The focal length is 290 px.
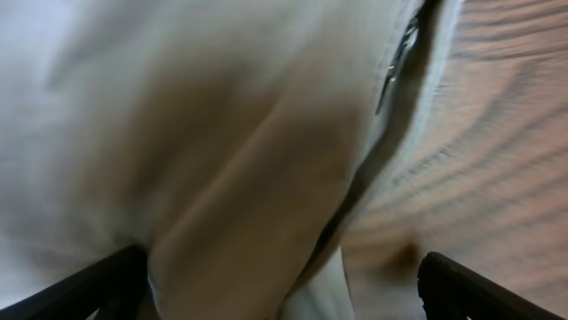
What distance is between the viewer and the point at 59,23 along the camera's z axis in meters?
0.100

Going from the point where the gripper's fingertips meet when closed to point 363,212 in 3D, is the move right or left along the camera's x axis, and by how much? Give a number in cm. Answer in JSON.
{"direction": "right", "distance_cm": 2.9}

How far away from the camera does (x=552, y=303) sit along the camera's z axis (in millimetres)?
102

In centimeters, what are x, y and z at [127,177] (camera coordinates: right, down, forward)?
(-5.5, 0.6, 10.0)

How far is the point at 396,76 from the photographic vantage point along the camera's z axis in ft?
0.306

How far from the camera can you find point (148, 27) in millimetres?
97

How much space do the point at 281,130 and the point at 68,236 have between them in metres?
0.087

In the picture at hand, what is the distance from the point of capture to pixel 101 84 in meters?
0.100

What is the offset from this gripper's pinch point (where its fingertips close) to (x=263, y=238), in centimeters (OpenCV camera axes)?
(-0.6, -0.7, 0.3)

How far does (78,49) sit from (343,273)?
0.124 metres

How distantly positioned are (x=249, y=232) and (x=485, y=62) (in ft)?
0.319

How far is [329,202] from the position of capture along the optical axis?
0.317ft

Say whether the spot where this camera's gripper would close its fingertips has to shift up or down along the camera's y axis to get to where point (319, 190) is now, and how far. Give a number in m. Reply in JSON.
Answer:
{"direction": "up", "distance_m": 0.024}

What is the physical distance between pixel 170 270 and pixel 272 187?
1.81 inches

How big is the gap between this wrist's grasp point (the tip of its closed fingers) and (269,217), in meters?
0.015

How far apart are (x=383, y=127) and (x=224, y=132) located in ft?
0.175

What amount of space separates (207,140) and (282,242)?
43 millimetres

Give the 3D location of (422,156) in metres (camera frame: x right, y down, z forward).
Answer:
(0.048, -0.001, 0.101)

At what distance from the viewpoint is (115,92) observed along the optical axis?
0.099m

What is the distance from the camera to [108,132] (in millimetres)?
100

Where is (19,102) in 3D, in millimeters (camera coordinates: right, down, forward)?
(-98, -21, 105)

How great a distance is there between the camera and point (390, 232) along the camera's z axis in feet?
0.347
